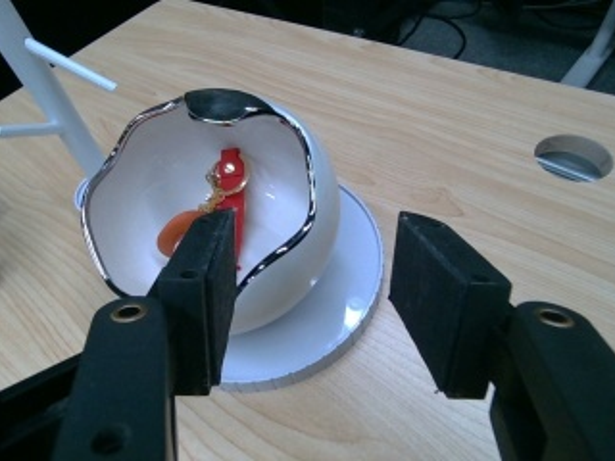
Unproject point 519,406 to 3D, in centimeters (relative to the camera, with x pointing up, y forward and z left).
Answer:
(-2.9, 7.0, -3.5)

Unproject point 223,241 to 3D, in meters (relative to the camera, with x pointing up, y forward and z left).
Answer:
(-0.002, 0.093, 0.019)

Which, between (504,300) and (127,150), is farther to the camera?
(127,150)

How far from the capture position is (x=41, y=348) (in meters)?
0.26

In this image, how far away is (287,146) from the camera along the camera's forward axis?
0.779ft

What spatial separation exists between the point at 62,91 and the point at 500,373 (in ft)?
0.96

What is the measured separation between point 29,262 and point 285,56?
12.35 inches

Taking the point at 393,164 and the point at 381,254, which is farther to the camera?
the point at 393,164

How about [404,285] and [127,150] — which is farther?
[127,150]

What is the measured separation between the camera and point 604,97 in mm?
350

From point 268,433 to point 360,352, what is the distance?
67 mm

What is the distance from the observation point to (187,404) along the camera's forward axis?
0.23m

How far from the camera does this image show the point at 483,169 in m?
0.32

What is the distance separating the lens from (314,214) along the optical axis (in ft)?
0.61

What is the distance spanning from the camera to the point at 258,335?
0.787 feet

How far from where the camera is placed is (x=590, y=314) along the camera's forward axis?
0.798ft

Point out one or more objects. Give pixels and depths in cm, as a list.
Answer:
- white bowl (298,239): 18.2 cm
- small charm (223,196): 27.0 cm

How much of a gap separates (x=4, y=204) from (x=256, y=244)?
25.4 centimetres
